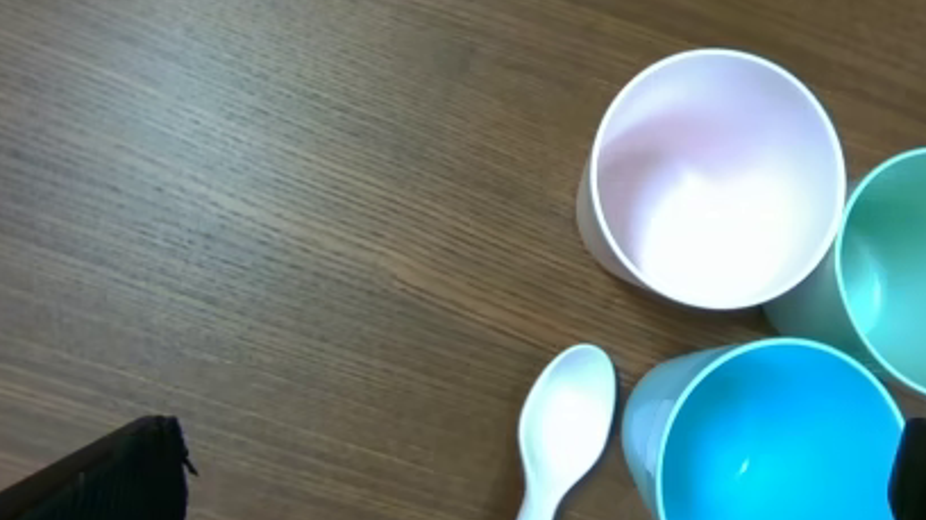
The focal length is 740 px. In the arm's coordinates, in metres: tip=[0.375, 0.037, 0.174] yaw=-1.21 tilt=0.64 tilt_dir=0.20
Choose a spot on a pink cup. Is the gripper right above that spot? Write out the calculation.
Pink cup: at (711, 189)
Spot straight below the gripper: (483, 370)
Error right in the picture: about 0.087 m
Error up in the picture: about 0.069 m
Picture right, in the arm's axes = (cos(yaw), sin(yaw)) = (cos(-1.21), sin(-1.21)) = (0.353, -0.936)
Picture up, in the arm's axes = (-sin(yaw), cos(yaw)) = (0.936, 0.353)
Move = error right * picture right + error up * picture up = 0.087 * (0.353, -0.936) + 0.069 * (0.936, 0.353) = (0.095, -0.057) m
New position = tip + move = (0.375, 0.037) + (0.095, -0.057) = (0.470, -0.020) m
Distance to move = sqrt(0.095^2 + (-0.057)^2) = 0.111 m
Lined up (within 0.02 m)? 0.111 >= 0.02, so no
